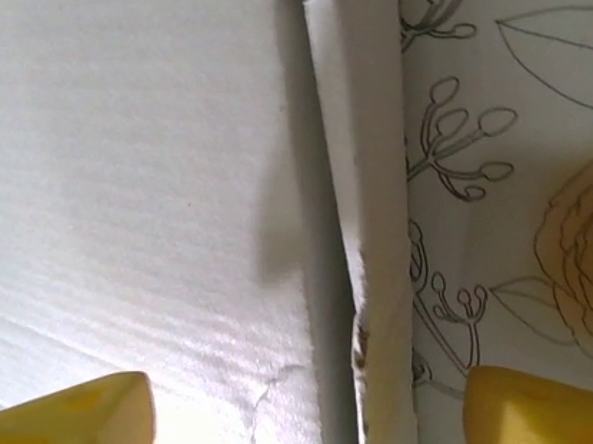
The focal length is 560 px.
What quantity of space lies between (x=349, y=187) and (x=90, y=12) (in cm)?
6.0

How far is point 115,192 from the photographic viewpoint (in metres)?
0.116

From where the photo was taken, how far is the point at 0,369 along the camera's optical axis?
0.173 m

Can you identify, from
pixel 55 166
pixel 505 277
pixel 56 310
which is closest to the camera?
pixel 505 277

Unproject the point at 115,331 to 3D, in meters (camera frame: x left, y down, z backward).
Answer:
(0.044, 0.026, -0.137)

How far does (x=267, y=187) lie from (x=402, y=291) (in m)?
0.032

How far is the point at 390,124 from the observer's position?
0.092m

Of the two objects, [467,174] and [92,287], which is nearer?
[467,174]

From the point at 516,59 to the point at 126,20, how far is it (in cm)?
6.6

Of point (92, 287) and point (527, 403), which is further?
point (92, 287)

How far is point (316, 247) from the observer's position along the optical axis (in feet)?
0.315

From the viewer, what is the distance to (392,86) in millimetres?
90

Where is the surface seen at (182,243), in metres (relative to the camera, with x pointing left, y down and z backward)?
(0.023, 0.004, -0.113)

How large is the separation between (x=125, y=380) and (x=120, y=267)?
4.3 centimetres

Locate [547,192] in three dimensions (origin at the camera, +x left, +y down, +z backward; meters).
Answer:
(-0.041, -0.005, -0.089)

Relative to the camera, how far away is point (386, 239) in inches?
3.75

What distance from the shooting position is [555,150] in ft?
0.282

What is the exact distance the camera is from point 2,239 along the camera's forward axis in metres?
0.144

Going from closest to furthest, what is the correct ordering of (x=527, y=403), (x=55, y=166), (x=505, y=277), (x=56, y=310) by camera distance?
1. (x=527, y=403)
2. (x=505, y=277)
3. (x=55, y=166)
4. (x=56, y=310)

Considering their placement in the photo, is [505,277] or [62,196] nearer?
[505,277]

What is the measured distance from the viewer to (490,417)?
0.084 meters

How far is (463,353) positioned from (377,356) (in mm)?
22
